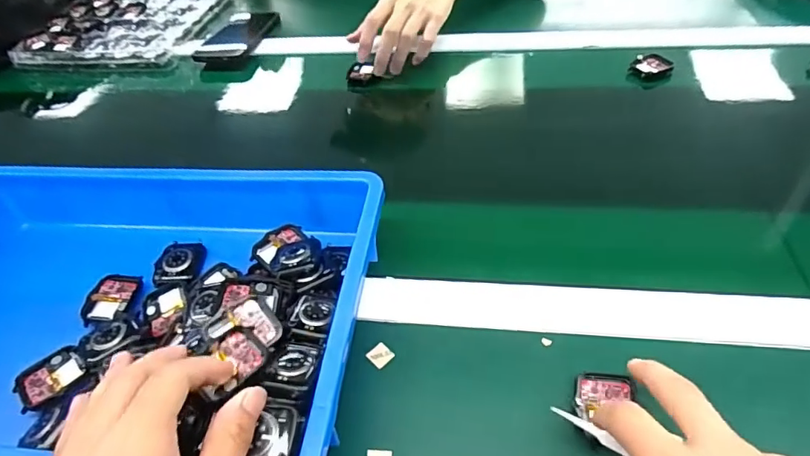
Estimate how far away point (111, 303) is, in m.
0.405
